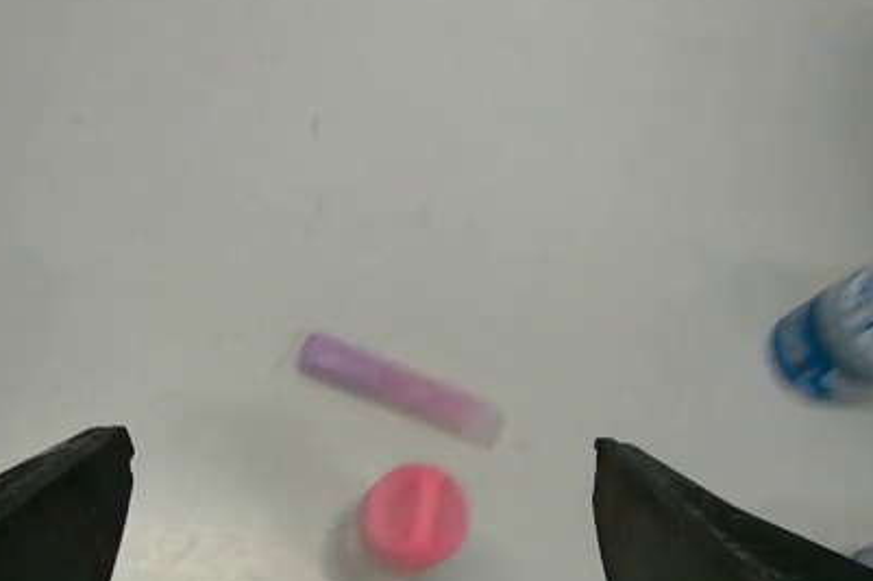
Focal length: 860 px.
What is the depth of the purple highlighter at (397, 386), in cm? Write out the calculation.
True span ~ 12.1 cm
Endpoints: (301, 348), (502, 428)
Span in pixels = sqrt((502 - 301)**2 + (428 - 348)**2) = 216 px
Distance = focal length * true span / span in pixels = 860 * 12.1 / 216 = 48.2 cm
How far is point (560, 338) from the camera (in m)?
0.511
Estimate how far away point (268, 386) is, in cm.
47.0
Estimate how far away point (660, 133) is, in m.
0.579
